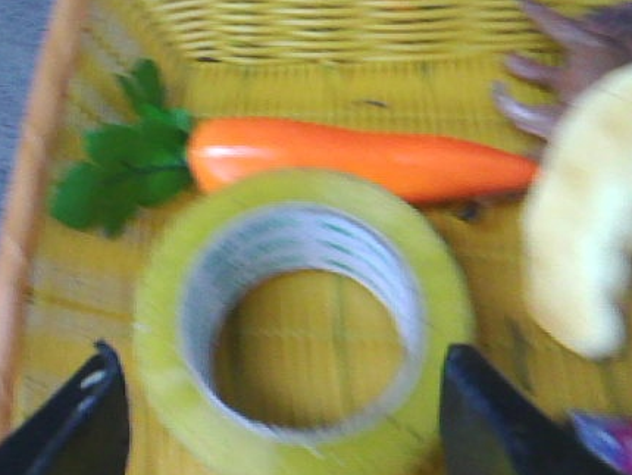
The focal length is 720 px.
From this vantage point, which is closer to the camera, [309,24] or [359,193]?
[359,193]

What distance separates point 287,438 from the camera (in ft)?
0.72

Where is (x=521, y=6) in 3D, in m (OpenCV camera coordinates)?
(0.093, -0.105, 0.330)

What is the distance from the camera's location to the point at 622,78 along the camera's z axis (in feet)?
0.87

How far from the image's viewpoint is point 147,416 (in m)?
0.27

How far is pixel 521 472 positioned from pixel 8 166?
32.3cm

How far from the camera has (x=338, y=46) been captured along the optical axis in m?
0.35

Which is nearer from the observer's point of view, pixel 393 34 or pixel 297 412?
pixel 297 412

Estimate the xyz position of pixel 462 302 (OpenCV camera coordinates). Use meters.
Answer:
(0.048, 0.021, 0.240)

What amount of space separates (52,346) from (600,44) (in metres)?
0.24

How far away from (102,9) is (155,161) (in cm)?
8.0

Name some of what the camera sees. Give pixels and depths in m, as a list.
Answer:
- yellow banana [622, 188]: 0.258 m
- orange carrot [357, 158]: 0.290 m
- yellow tape roll [300, 327]: 0.291 m

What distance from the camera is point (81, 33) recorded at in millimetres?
304

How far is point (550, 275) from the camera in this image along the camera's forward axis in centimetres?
27.4

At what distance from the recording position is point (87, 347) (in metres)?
0.26

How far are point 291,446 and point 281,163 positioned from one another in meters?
0.12

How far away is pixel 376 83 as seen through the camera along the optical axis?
1.132 ft

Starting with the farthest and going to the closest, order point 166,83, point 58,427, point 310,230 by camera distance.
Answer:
point 166,83
point 310,230
point 58,427
